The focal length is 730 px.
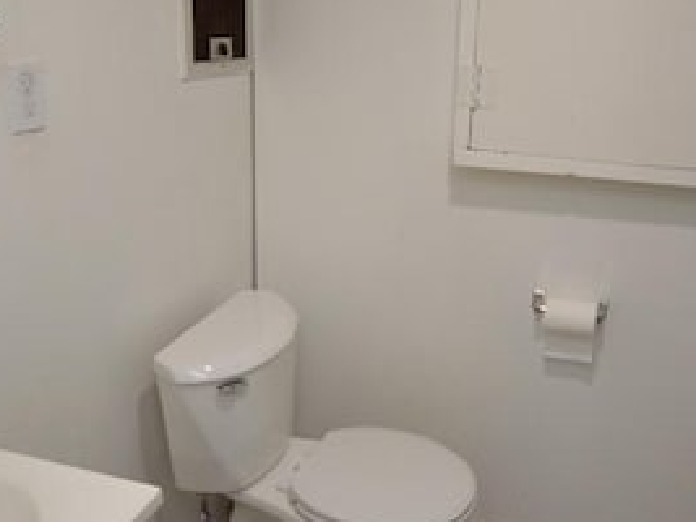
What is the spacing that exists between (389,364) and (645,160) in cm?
89

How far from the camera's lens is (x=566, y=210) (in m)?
1.74

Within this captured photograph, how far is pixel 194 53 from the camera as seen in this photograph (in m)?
1.67

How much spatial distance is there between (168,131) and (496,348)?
3.25 feet

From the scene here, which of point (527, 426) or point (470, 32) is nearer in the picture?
point (470, 32)

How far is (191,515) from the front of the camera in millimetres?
1986

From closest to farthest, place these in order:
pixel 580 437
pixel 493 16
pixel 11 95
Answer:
pixel 11 95
pixel 493 16
pixel 580 437

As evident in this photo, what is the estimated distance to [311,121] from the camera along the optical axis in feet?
6.34

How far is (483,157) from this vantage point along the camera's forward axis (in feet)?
5.59

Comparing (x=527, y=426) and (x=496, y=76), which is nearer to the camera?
(x=496, y=76)

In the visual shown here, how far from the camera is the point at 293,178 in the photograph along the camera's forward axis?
2.00m

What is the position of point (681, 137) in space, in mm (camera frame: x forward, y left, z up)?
(1532, -738, 274)

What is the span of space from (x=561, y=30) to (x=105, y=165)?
3.32ft

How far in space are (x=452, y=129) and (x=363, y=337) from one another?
0.66 metres

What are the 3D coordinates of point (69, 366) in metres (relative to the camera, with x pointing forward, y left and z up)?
(1.47, 0.53, -0.20)

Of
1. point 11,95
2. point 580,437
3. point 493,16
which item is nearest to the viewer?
point 11,95

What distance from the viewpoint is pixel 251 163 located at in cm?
202

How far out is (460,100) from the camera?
1.69 meters

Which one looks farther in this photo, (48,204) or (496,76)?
(496,76)

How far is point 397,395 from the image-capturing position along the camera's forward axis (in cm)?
208

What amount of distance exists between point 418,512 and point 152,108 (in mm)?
1033

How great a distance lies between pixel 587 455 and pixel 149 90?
1421 mm

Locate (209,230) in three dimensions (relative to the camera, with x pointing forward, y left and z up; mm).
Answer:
(1882, 344, 81)
